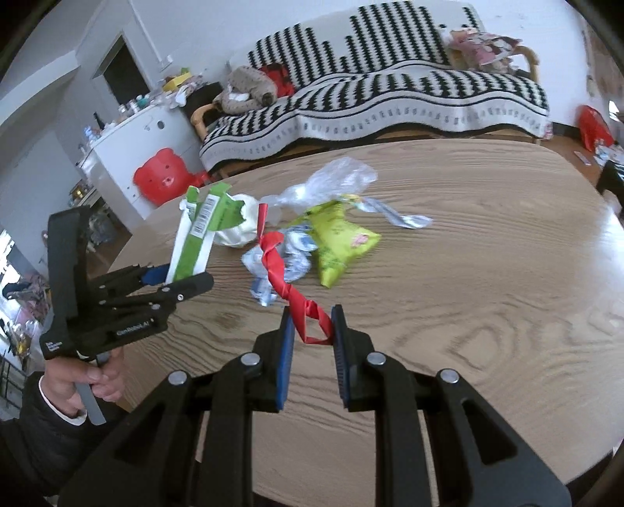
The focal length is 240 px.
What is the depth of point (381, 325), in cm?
20.2
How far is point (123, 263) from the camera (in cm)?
52.4
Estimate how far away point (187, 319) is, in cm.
29.0
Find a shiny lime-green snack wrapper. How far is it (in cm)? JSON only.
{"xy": [341, 240], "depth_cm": 24.2}
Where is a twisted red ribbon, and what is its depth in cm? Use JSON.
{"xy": [302, 309], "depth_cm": 11.0}
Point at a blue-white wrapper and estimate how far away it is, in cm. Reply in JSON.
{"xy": [297, 247], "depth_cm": 24.6}
